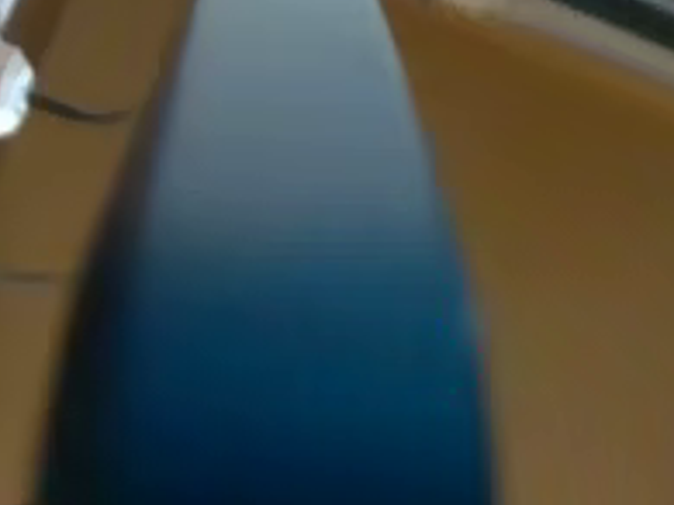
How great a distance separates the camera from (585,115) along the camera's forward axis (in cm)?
109.6

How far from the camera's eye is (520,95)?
1082 mm

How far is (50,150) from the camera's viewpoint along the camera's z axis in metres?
1.03

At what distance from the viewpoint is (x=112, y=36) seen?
3.366ft

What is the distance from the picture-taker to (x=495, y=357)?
108.0cm

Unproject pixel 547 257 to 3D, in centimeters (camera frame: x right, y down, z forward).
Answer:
(19.9, 0.3, 108.9)

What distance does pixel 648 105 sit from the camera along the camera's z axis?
1109mm

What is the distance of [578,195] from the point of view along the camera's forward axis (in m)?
1.09

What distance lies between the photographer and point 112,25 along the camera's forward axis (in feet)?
3.36

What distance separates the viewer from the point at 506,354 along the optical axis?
1.08 meters
